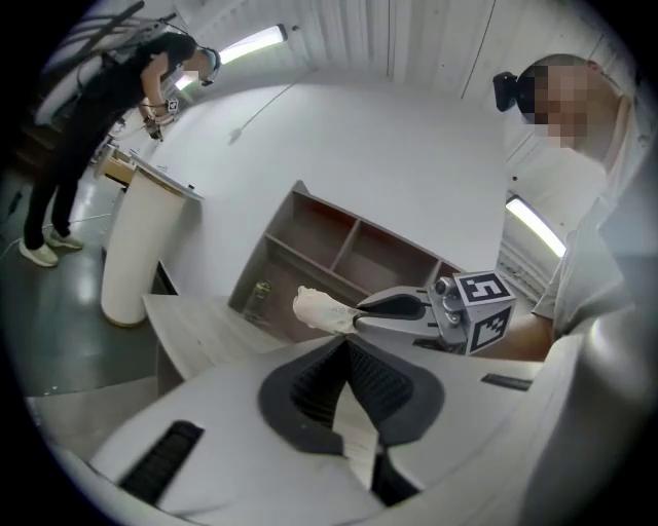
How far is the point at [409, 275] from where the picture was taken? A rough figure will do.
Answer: 23 inches, roughly.
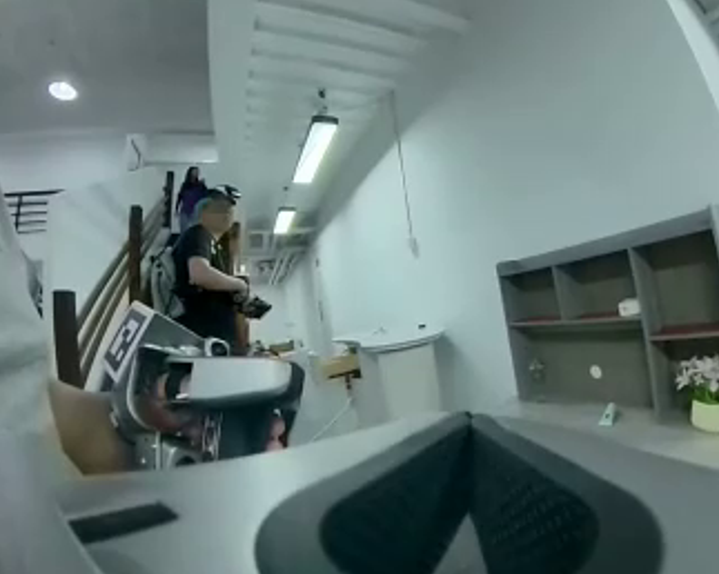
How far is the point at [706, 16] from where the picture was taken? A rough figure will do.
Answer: 38 inches, roughly.
